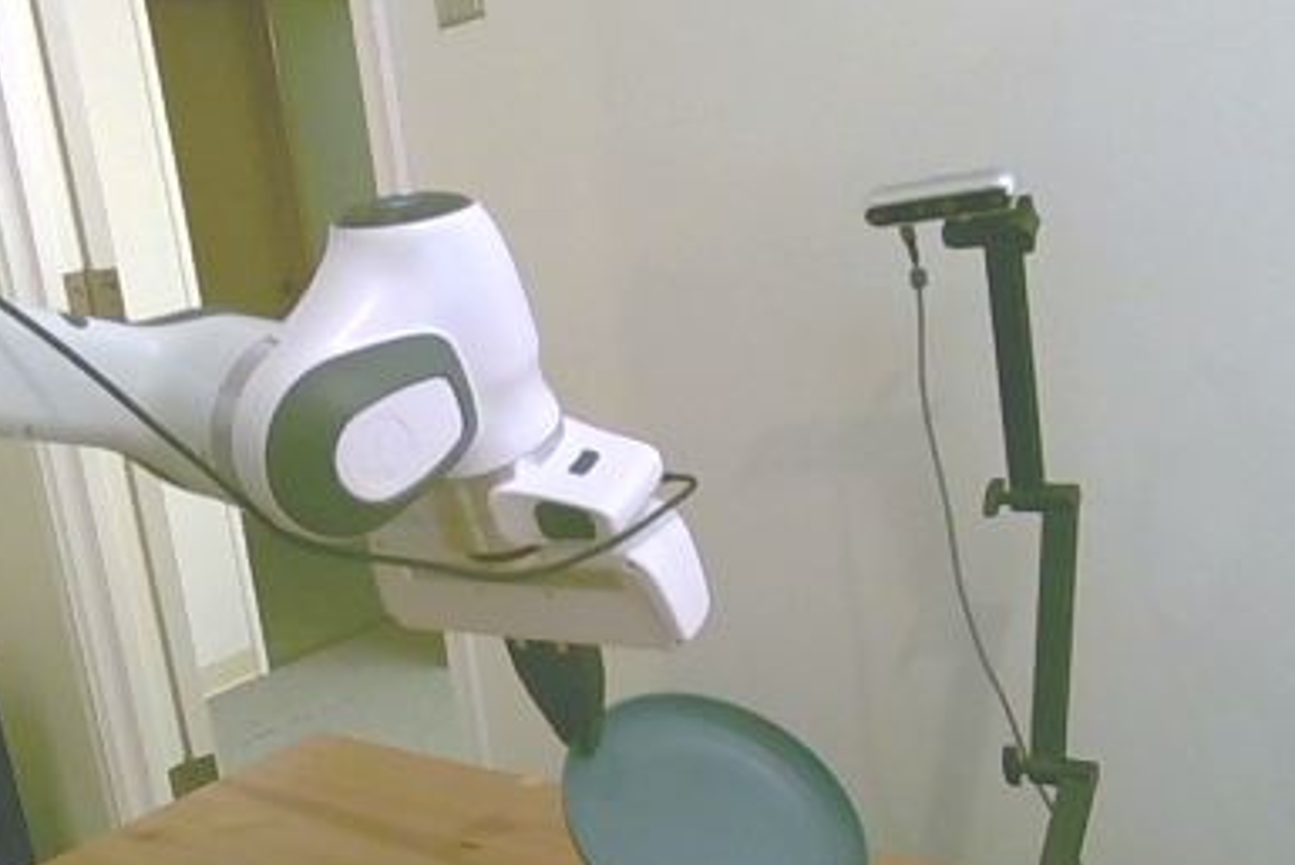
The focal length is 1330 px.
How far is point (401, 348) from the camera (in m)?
0.597
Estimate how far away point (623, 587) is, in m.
0.692
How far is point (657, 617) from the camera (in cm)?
69.3
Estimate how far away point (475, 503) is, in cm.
67.2
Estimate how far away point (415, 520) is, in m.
0.746
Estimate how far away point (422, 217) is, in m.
0.605
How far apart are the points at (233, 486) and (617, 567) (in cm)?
19.9
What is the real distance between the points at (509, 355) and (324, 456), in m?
0.116
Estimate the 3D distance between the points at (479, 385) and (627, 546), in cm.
11.0
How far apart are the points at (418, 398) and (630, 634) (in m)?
0.190
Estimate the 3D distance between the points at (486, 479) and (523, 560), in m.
0.071
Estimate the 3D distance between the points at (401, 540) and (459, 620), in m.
0.059
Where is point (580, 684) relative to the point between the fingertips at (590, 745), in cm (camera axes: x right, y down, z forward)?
-0.8, -4.1, -4.6
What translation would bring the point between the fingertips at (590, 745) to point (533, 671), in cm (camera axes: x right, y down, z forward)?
-3.5, -4.7, -3.4
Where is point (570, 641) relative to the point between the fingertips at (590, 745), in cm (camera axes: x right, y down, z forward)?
-1.5, -6.7, -6.5
